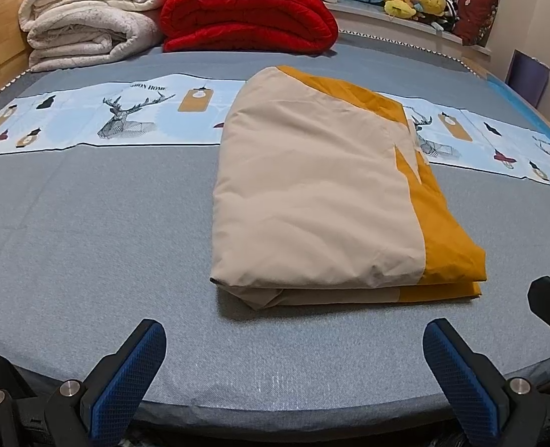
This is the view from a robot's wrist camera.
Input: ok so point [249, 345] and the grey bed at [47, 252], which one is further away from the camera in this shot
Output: That's the grey bed at [47, 252].
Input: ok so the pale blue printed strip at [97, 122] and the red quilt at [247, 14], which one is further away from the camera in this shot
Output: That's the red quilt.
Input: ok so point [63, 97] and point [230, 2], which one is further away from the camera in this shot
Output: That's point [230, 2].
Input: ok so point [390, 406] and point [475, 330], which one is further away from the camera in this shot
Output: That's point [475, 330].
